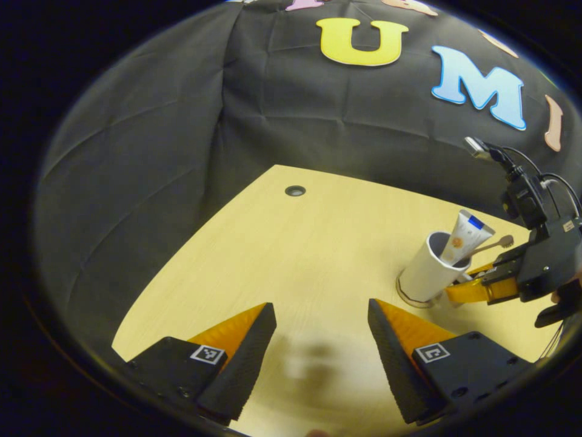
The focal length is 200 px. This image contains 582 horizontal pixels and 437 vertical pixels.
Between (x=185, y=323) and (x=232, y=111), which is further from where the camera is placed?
(x=232, y=111)

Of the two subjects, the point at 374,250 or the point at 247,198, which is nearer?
the point at 374,250

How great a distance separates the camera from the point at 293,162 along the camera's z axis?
85.4cm

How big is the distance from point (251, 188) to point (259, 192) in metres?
0.04

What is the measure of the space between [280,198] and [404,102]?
59.8 cm

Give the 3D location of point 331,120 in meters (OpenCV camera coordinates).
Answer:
(0.143, -0.440, 0.656)

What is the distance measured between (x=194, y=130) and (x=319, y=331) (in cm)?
93.1

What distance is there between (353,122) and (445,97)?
394mm

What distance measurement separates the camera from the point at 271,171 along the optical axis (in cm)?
71.5

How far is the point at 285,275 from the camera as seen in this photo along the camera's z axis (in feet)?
1.13

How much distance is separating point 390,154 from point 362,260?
0.53 meters

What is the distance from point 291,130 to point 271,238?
22.89 inches

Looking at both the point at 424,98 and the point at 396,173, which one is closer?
the point at 424,98

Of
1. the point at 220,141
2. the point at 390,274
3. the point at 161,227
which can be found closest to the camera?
the point at 390,274

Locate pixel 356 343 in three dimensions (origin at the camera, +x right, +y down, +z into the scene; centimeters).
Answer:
(9.1, 22.0, 22.6)

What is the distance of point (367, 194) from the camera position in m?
0.57

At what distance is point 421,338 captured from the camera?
7.3cm

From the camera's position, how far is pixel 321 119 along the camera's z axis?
2.199 ft

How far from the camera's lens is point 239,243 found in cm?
41.7

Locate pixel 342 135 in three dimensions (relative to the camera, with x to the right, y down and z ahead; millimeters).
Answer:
(193, -377, 675)

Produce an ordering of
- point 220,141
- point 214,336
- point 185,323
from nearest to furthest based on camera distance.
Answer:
point 214,336 < point 185,323 < point 220,141

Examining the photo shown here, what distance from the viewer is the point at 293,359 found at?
213 millimetres

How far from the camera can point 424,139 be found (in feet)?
1.75
